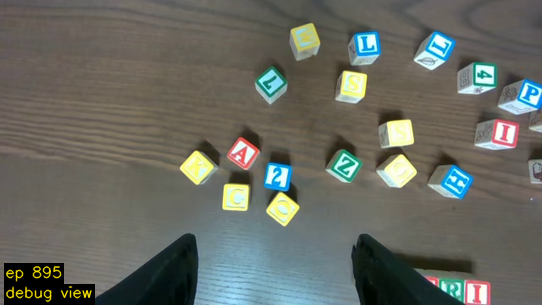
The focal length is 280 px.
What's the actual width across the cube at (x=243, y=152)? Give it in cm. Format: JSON {"result_cm": 3.2}
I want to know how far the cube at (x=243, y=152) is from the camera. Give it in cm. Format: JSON {"result_cm": 32.9}
